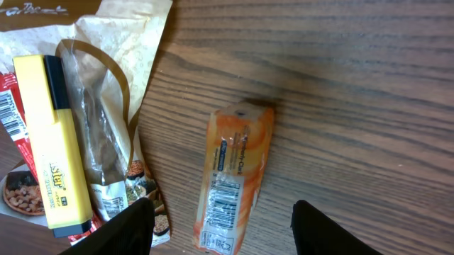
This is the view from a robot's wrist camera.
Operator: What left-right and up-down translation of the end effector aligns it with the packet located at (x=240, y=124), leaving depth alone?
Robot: Right by 0.007 m and up by 0.030 m
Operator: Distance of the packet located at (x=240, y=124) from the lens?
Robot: 0.100 m
